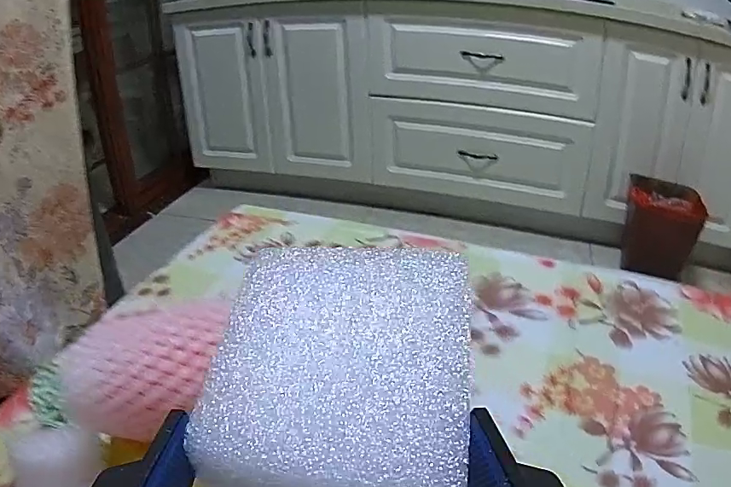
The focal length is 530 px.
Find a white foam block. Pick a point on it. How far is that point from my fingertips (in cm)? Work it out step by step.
Where the fingertips would meet: pixel (333, 436), depth ≈ 12.9 cm
White foam block: pixel (327, 426), depth ≈ 10.5 cm
Forward = object depth − fingertip depth = 10.5 − 12.9 = -2.4 cm
Right of the fingertips ≈ -0.1 cm
Down from the fingertips ≈ -0.9 cm
Straight-line distance = √(forward² + right² + down²) = √((-2.4)² + (-0.1)² + (-0.9)²) = 2.6 cm
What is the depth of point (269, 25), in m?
1.61
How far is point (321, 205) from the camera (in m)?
1.90
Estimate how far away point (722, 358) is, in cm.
32.8
